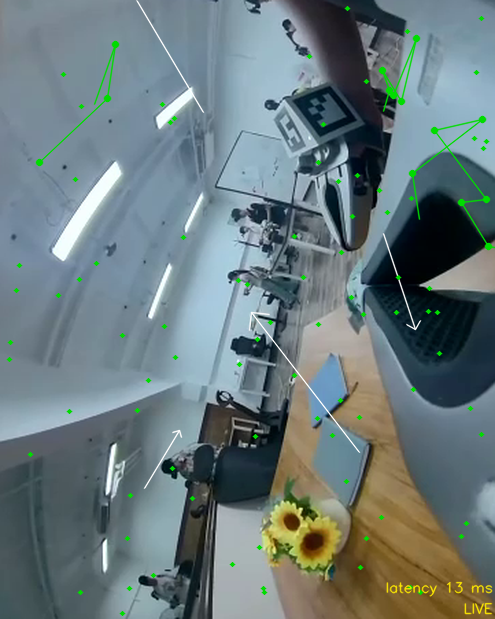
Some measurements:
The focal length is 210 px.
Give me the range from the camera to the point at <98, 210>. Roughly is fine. about 2.4 meters
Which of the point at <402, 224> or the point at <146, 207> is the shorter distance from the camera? the point at <402, 224>
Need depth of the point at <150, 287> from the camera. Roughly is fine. about 4.6 meters
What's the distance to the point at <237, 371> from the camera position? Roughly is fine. about 5.2 meters
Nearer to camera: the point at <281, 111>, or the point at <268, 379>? the point at <281, 111>
